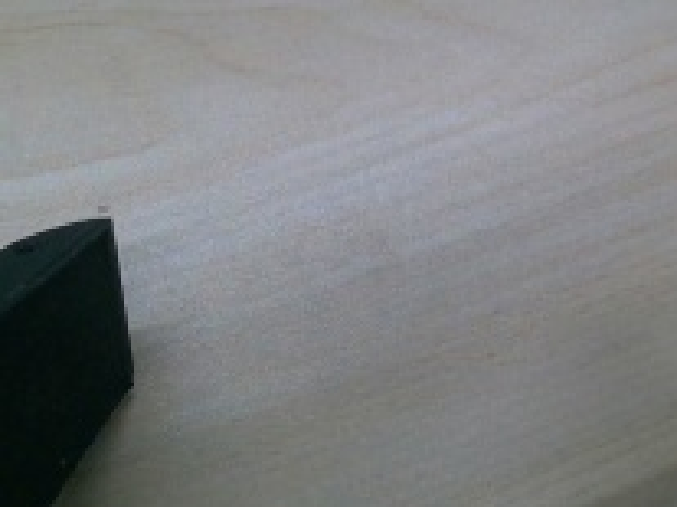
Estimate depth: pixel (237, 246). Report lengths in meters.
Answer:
That's 0.154 meters.
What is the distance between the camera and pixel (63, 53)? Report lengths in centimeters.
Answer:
17.4 centimeters from the camera.
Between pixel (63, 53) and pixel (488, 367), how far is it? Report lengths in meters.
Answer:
roughly 0.123 meters
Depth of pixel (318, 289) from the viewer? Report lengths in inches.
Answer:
Close to 5.9 inches.
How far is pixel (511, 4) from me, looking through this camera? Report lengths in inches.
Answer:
Estimated at 7.7 inches.
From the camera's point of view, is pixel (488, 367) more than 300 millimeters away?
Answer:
No.
